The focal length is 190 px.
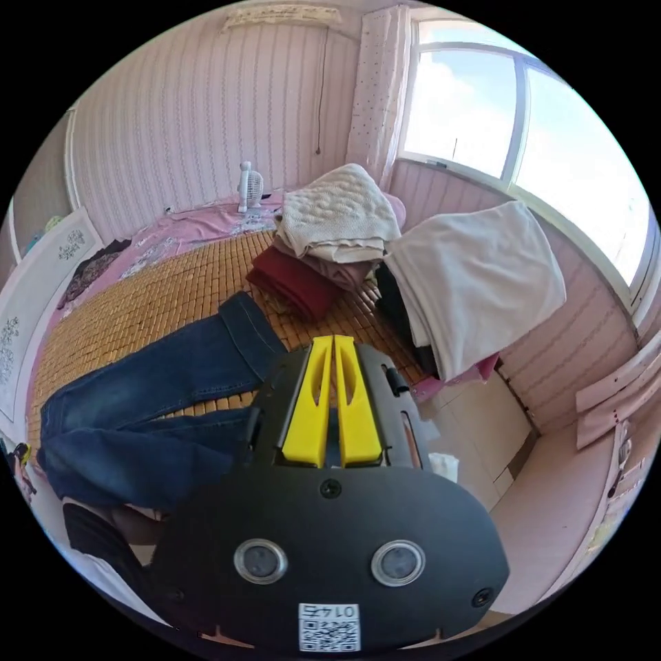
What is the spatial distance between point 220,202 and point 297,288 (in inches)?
62.52

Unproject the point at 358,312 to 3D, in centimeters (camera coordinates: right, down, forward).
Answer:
(6.6, -6.3, 47.8)

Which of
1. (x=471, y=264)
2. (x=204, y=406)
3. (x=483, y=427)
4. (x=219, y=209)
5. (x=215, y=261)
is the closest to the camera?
(x=471, y=264)

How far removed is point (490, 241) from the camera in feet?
0.749

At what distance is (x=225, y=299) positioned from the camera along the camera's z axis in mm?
505

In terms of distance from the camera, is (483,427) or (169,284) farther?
(483,427)

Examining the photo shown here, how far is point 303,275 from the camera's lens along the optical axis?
419 mm

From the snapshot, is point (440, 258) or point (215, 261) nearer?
point (440, 258)

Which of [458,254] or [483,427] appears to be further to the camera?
[483,427]

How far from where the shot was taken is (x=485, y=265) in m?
0.231

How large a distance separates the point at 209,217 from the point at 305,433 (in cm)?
149.6

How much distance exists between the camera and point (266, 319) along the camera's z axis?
0.446 metres

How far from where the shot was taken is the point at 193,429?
276mm

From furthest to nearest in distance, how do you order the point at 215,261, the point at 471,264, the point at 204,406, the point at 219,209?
the point at 219,209, the point at 215,261, the point at 204,406, the point at 471,264

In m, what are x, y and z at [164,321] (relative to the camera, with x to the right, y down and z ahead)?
(-0.492, -0.046, 0.441)

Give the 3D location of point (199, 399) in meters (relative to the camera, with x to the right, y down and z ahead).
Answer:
(-0.261, 0.121, 0.318)

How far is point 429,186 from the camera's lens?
1.108m

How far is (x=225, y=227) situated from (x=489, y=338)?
3.875ft

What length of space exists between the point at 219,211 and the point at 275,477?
1575 millimetres

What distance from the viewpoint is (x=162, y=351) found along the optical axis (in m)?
0.366

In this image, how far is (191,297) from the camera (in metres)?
0.504

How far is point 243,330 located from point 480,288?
0.473 meters

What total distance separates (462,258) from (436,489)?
0.308 m
